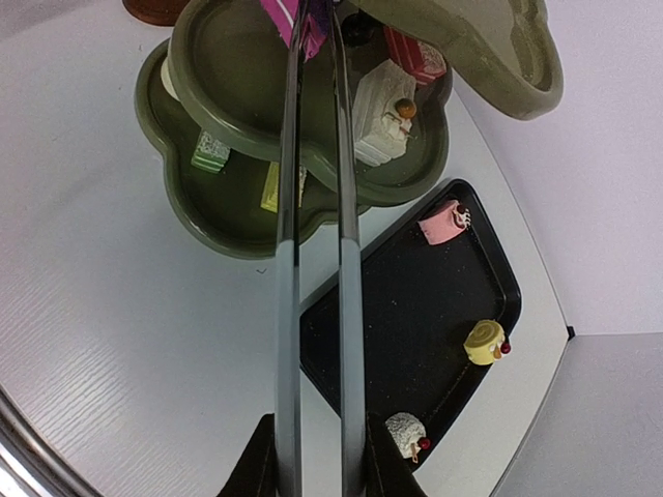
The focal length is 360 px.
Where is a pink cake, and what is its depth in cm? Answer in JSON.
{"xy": [447, 221], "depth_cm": 39.6}
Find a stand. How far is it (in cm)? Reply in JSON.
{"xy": [178, 57], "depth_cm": 16.9}
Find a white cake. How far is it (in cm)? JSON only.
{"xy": [406, 435], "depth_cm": 34.4}
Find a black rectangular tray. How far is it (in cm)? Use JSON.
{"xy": [414, 311], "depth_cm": 40.9}
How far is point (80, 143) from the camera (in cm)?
25.2
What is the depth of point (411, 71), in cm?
24.8
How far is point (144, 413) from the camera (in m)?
0.249
